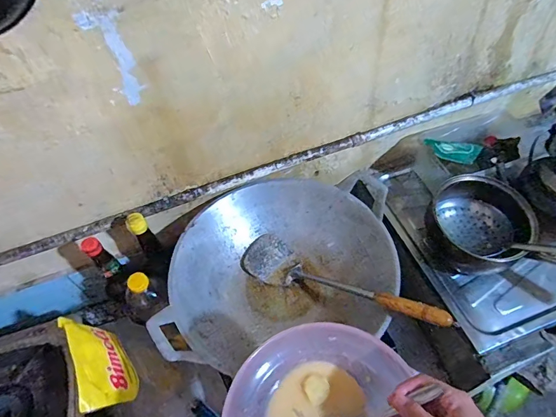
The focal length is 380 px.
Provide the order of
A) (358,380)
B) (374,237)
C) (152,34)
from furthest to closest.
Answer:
(374,237) > (152,34) > (358,380)

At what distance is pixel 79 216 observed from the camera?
71.8cm

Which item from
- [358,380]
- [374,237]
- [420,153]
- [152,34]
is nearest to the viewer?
[358,380]

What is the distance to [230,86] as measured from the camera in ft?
2.06

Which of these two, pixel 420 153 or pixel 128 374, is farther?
pixel 420 153

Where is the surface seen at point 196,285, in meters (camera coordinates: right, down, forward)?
(-0.146, 0.140, 0.700)

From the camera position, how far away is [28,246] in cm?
72.1

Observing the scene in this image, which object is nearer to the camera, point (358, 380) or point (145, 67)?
point (358, 380)

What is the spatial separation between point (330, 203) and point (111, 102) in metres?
0.43

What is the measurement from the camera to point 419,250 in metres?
0.77

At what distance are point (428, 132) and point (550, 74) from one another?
1.200 feet

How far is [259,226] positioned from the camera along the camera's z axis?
798 mm

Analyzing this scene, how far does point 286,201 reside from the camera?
0.80 m

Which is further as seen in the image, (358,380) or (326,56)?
(326,56)

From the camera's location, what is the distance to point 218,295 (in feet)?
2.34

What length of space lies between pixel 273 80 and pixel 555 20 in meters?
0.64

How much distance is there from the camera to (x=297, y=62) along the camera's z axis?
2.109 ft

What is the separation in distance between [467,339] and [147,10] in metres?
0.71

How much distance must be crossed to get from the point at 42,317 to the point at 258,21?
2.530 feet

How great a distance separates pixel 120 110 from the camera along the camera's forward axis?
60.3 centimetres

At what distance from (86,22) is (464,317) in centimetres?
74.3

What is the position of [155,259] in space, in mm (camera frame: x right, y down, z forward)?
(-246, 102, 784)

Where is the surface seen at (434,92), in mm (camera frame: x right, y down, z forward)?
(335, -248, 810)
